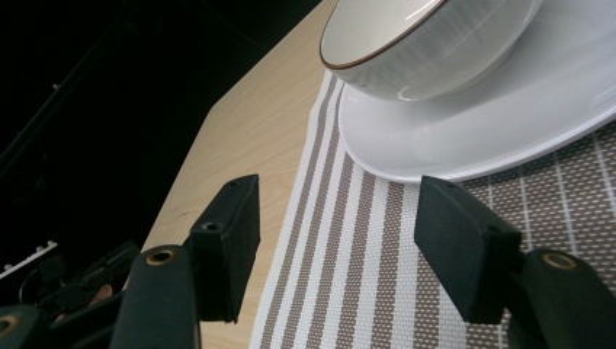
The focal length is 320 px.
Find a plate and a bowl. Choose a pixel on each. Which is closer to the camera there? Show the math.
Plate: pixel (454, 137), depth ≈ 16.3 cm
Bowl: pixel (411, 50), depth ≈ 12.7 cm
Depths: 12.7 < 16.3
Closer: bowl
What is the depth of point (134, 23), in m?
1.29
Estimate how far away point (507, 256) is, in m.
0.07
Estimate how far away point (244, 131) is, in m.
0.48
